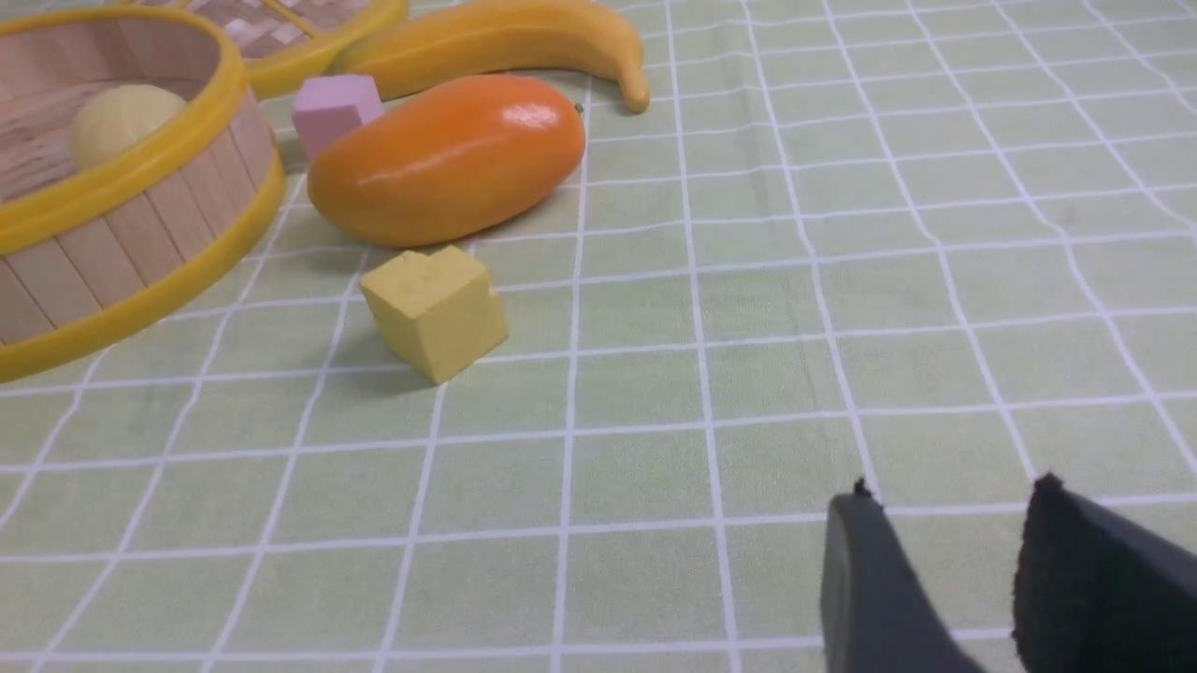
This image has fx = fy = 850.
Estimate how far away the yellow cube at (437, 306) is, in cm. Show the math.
Actual size: about 5.0 cm
Edge pixels: (405, 251), (470, 364)
Apparent size = sqrt((470 - 405)^2 + (364 - 251)^2) = 130 px
Depth = focal length * actual size / apparent size = 850 * 5.0 / 130 = 32.7 cm
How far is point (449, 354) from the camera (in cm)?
31.7
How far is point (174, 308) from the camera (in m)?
0.368
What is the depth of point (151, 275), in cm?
35.6
